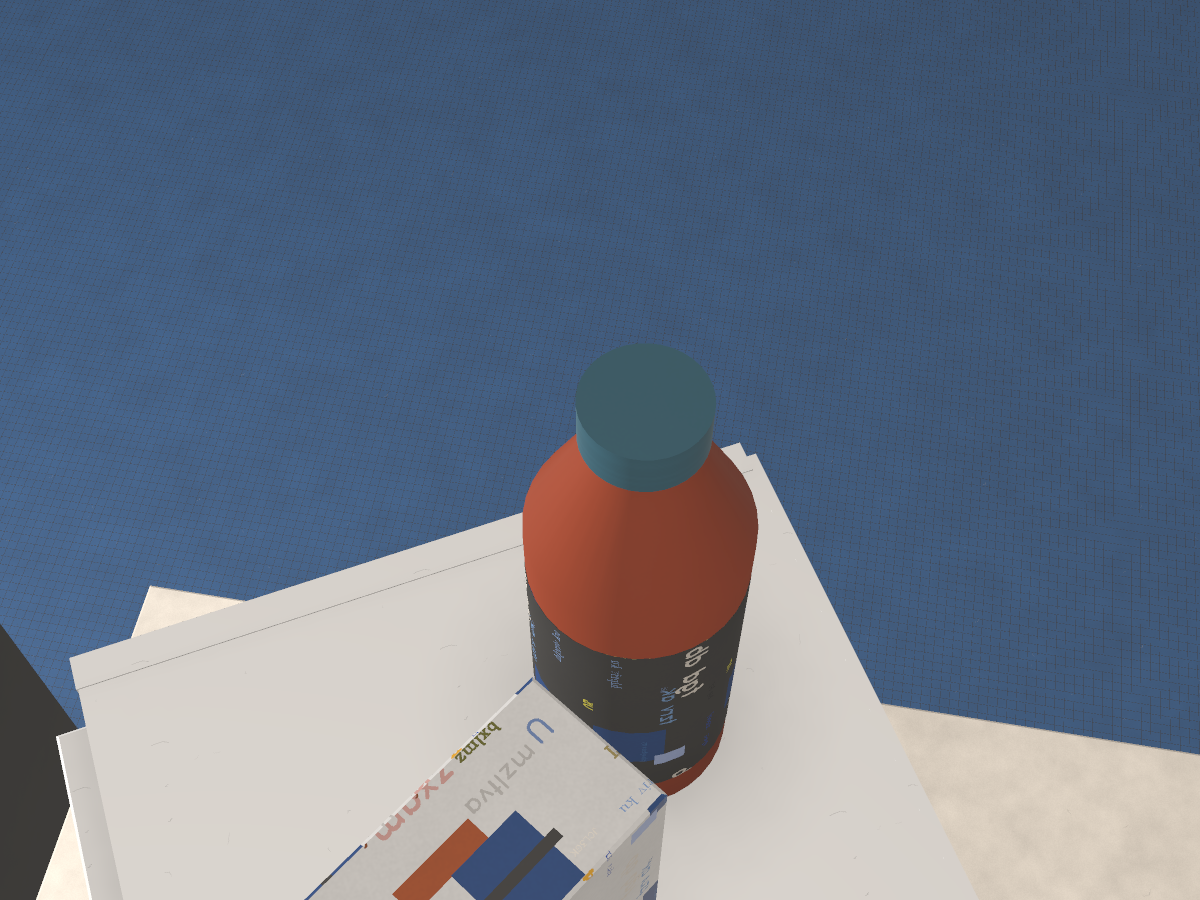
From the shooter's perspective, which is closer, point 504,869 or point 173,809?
point 504,869

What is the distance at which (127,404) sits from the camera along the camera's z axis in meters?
2.270

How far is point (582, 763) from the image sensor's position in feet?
0.959

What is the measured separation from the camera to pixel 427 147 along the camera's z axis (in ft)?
8.299

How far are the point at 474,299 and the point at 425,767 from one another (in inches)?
75.87

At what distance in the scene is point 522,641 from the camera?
49.6cm

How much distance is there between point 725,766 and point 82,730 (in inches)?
7.89

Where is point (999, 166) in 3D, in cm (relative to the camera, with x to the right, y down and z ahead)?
(63.3, -44.9, 251.0)

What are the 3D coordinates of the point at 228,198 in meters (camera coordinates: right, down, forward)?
(-0.580, -0.393, 2.473)

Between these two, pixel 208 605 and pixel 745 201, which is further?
pixel 745 201

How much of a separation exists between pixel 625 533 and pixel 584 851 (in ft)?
0.285

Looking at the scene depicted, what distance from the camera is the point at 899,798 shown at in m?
0.469

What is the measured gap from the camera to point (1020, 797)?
1154 millimetres

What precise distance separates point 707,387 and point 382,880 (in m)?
0.123

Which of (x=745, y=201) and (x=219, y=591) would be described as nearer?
(x=219, y=591)

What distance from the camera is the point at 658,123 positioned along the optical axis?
255.8 centimetres

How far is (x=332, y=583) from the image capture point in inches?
19.93
